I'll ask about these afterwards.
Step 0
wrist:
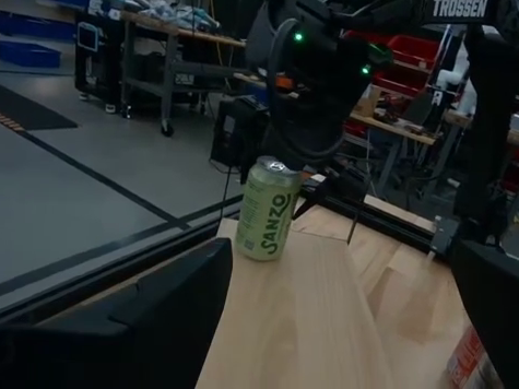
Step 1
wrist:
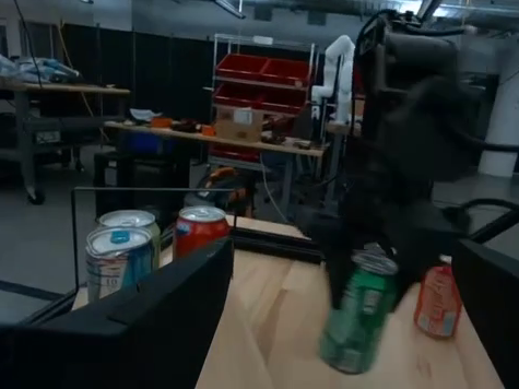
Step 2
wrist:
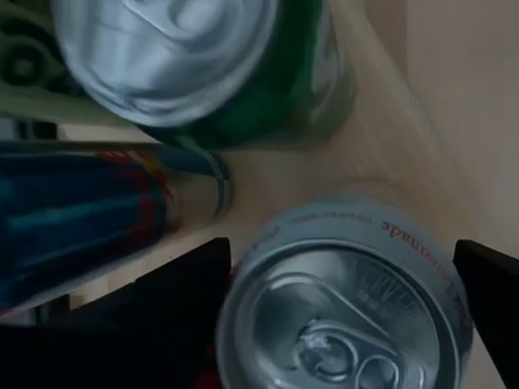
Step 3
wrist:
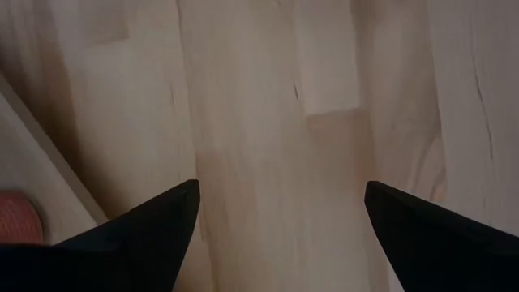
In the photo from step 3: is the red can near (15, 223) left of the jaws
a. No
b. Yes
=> b.
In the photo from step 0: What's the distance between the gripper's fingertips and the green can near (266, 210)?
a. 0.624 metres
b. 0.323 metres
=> b.
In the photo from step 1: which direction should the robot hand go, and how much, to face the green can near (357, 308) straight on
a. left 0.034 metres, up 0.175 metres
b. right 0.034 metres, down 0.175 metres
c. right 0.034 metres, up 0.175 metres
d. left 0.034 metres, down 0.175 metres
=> b.
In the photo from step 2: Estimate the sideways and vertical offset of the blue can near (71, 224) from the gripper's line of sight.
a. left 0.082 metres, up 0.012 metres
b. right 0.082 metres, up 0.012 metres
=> a.
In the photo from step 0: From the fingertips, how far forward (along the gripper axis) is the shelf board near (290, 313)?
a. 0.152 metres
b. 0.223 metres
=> b.
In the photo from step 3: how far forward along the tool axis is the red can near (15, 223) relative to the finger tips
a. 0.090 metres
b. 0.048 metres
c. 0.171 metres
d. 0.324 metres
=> b.
